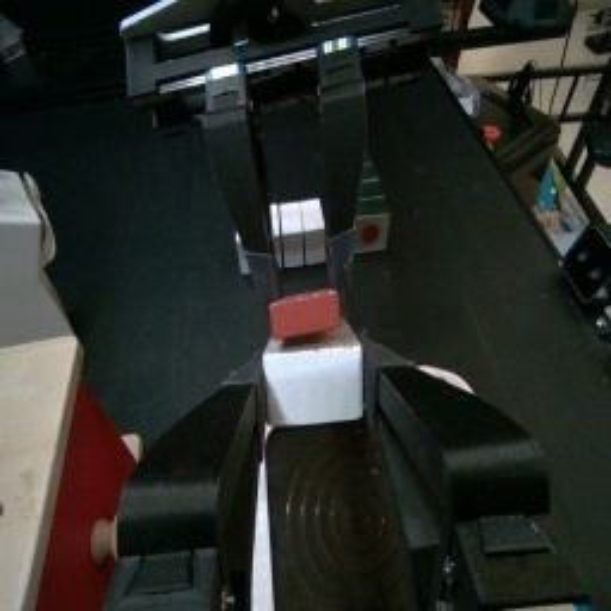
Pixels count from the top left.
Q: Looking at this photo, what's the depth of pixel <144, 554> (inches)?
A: It's 2.8 inches away.
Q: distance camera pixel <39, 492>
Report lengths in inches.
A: Depth: 6.3 inches.
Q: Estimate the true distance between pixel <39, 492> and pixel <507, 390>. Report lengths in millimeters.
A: Estimated: 329 millimeters.
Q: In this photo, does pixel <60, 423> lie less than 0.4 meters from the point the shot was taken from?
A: Yes
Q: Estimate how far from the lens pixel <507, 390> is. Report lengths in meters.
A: It's 0.320 meters away.
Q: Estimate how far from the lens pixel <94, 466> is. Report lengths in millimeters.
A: It's 205 millimeters away.
